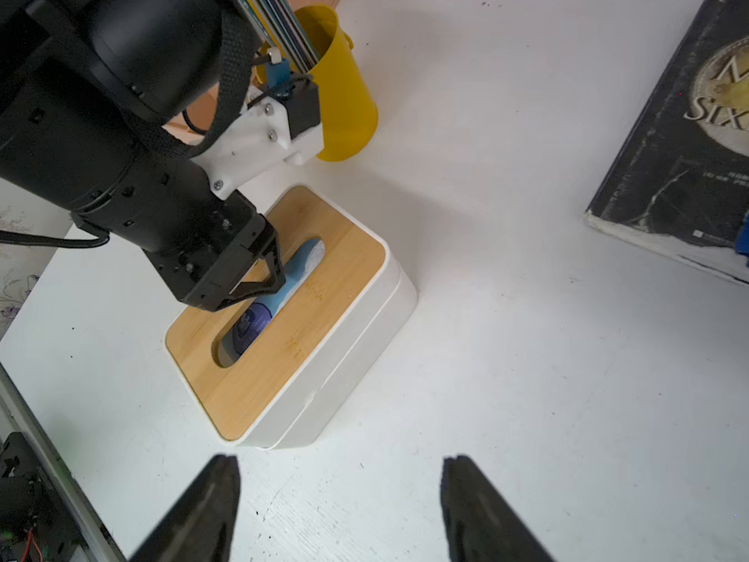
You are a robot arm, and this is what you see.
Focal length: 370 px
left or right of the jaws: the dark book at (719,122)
right
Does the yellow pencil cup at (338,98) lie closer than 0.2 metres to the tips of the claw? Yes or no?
No
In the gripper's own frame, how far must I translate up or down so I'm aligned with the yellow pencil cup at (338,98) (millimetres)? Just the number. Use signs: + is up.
57
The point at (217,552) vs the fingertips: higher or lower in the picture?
Lower
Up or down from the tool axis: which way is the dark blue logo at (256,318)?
down
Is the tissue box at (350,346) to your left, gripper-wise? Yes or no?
No
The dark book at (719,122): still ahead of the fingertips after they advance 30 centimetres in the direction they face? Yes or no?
No
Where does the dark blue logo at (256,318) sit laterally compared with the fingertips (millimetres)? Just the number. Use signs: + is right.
-60
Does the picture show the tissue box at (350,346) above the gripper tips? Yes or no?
Yes
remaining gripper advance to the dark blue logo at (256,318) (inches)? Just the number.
6.9
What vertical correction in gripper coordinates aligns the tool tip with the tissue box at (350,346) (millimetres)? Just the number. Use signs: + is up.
-95
